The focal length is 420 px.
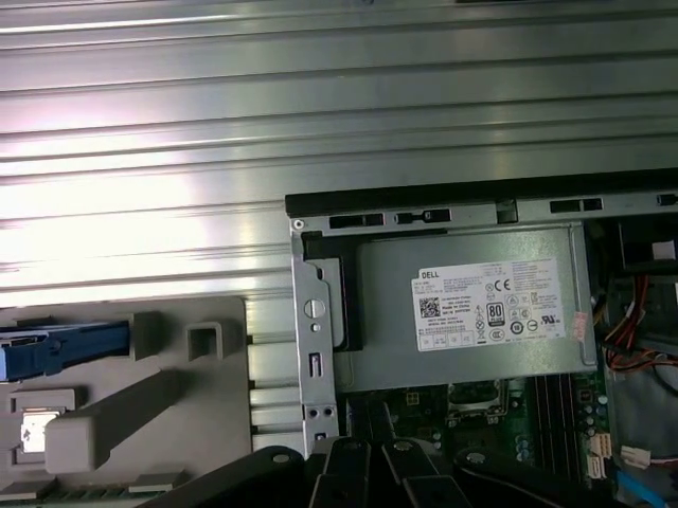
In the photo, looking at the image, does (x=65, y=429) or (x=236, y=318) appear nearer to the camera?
(x=65, y=429)

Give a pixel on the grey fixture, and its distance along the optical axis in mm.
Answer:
[160, 393], 334 mm

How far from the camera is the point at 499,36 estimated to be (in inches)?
15.39

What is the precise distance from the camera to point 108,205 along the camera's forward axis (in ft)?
1.241

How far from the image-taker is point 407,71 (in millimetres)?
388

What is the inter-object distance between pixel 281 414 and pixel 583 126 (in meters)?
0.383

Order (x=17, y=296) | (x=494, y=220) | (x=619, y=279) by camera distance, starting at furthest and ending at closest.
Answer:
(x=17, y=296) → (x=619, y=279) → (x=494, y=220)

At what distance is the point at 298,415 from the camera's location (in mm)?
369

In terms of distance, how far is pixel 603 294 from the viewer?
1.023ft

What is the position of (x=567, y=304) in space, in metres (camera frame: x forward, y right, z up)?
(0.218, 0.120, -0.024)

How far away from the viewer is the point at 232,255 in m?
0.377

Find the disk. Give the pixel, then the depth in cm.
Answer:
(74, 341), 26.3 cm

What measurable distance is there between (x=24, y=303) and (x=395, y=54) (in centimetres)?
40.8

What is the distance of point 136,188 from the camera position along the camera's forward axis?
37.9 cm

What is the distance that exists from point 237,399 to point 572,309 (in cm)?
27.5

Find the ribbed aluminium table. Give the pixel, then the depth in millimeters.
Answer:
[317,107], 385 millimeters

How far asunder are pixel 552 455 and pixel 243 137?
0.386 metres

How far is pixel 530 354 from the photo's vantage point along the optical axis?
8.53 inches

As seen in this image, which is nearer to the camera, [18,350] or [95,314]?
[18,350]

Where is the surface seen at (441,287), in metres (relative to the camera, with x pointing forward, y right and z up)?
(0.218, 0.053, -0.015)
